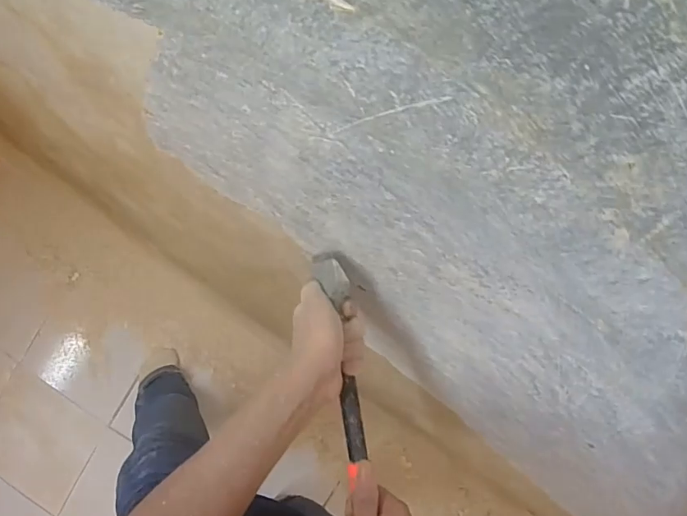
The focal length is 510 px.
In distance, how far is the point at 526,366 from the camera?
0.43m

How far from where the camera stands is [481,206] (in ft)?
0.92

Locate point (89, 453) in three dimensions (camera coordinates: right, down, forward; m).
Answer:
(-0.685, 0.509, 1.166)

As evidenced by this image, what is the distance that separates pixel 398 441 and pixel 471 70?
1.33 m

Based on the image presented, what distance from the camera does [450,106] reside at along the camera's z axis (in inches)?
8.85

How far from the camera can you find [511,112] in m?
0.20

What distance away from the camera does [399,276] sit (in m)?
0.45

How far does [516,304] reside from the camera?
1.154 feet

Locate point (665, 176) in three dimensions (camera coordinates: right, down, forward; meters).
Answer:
(0.126, -0.038, 0.169)

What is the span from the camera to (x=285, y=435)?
0.40m

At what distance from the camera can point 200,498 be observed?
0.33m

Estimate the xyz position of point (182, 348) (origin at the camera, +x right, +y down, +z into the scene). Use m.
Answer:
(-0.422, 0.233, 1.268)

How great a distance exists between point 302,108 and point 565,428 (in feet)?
1.39

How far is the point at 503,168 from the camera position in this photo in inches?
9.40
